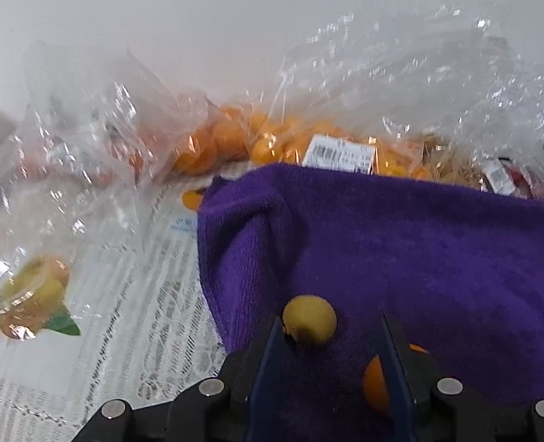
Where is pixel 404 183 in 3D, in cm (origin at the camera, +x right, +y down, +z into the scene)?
(9.7, -2.8, 23.0)

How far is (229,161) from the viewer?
304 mm

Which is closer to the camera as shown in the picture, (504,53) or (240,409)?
(240,409)

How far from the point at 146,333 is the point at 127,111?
16.4 centimetres

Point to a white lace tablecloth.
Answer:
[37,384]

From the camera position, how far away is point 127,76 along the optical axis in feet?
0.762

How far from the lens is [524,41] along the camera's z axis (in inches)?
11.24

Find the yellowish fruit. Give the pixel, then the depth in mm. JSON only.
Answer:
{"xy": [309, 319], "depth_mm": 147}

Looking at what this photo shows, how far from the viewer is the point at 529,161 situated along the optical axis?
25.9 centimetres

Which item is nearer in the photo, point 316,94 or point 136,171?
point 136,171

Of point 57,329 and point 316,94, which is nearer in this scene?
point 57,329

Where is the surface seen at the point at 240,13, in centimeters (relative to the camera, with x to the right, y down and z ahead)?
(-4.2, -22.0, 30.5)

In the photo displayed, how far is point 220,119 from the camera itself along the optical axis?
1.017ft

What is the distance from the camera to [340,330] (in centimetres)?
16.3

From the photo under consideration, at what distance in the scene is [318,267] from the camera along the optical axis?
20.1 centimetres

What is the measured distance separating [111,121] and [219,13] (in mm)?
178

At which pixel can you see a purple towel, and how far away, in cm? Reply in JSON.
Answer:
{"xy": [444, 264], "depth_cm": 20.6}

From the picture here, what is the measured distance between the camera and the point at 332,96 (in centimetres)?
29.6

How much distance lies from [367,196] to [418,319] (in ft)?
0.320

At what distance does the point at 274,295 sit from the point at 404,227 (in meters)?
0.123
